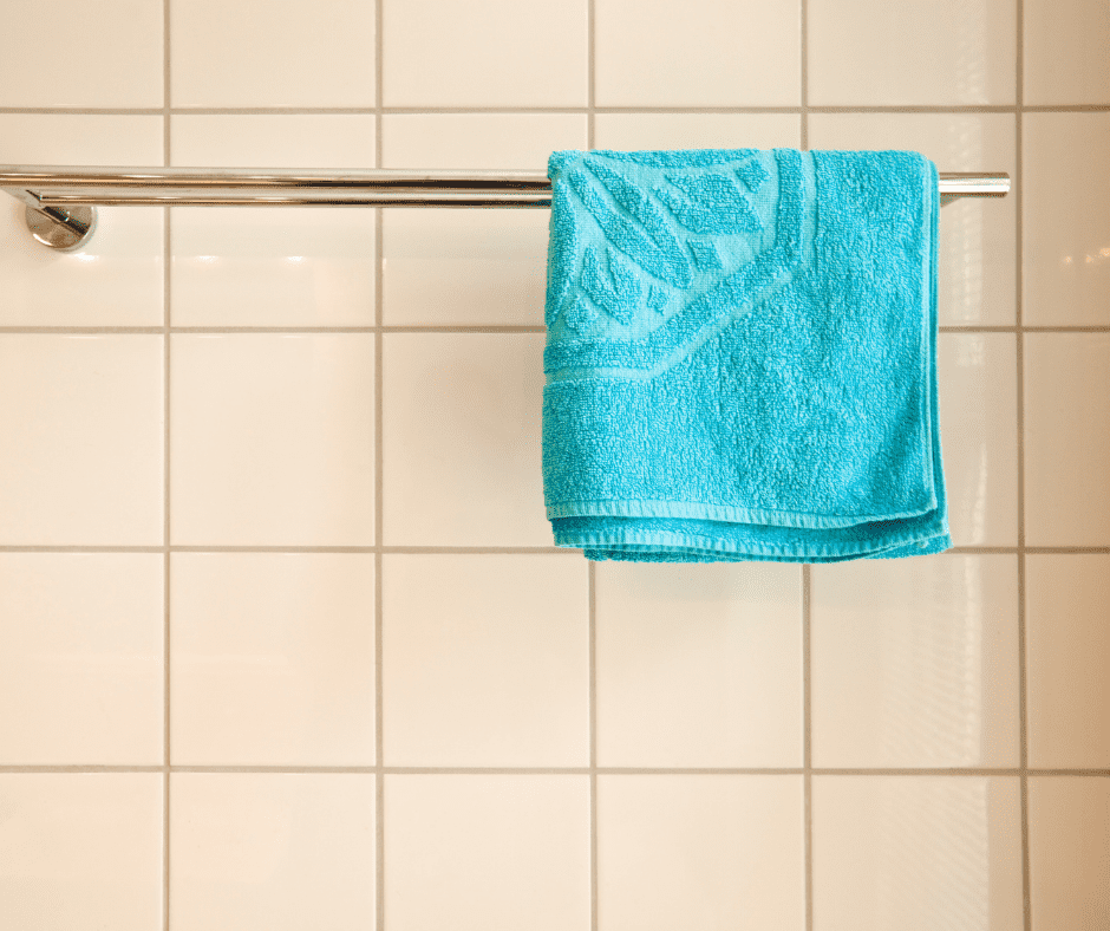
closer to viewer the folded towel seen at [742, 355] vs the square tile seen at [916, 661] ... folded towel
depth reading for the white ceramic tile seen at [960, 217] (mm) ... 818
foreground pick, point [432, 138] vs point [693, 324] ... point [693, 324]
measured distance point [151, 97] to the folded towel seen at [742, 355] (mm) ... 469
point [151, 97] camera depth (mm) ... 818
